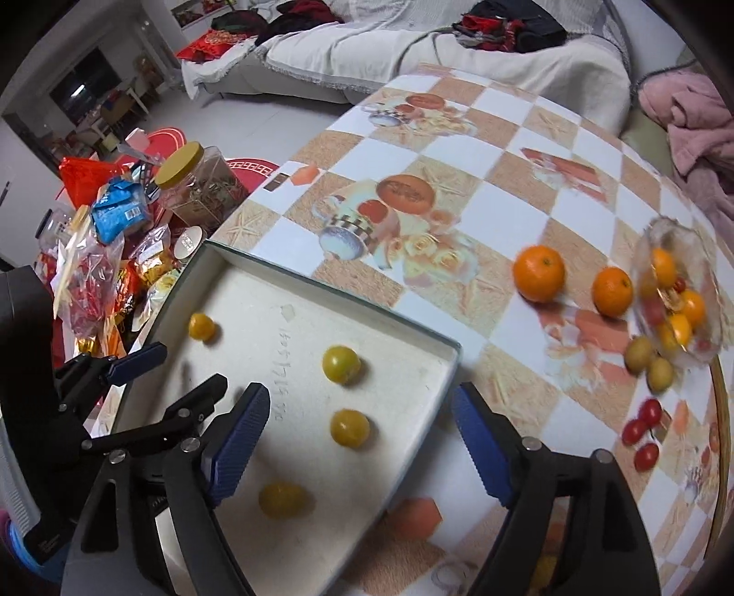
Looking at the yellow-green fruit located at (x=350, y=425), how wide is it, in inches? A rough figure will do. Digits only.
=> 1
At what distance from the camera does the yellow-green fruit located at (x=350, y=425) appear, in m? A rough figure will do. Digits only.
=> 0.15
